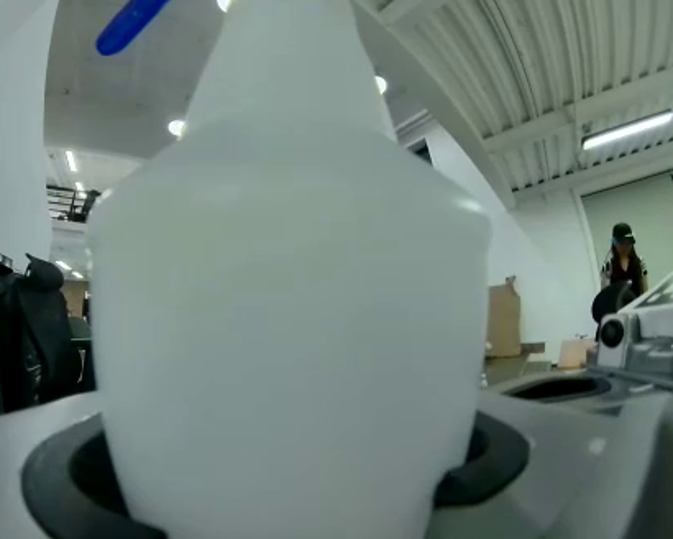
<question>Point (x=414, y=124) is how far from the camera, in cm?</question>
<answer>Approx. 477.7 centimeters</answer>
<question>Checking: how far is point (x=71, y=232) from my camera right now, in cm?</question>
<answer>Approx. 319.1 centimeters</answer>
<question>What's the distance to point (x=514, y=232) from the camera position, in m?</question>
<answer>Approx. 3.762 meters</answer>
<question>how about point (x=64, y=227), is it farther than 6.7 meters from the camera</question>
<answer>No</answer>
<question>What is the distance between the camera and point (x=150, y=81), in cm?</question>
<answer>Approx. 325.7 centimeters</answer>
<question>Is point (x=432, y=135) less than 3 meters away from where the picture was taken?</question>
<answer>No</answer>
